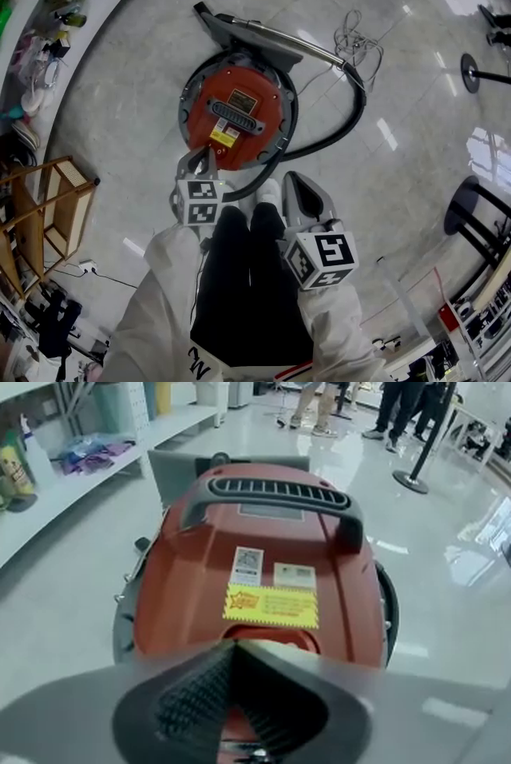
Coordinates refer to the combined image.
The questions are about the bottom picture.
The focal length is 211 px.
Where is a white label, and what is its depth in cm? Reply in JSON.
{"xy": [249, 564], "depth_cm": 14.6}
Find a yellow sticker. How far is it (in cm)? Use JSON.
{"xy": [272, 606], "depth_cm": 12.9}
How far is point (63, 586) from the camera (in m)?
0.551
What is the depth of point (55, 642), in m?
0.434
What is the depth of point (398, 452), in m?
1.682
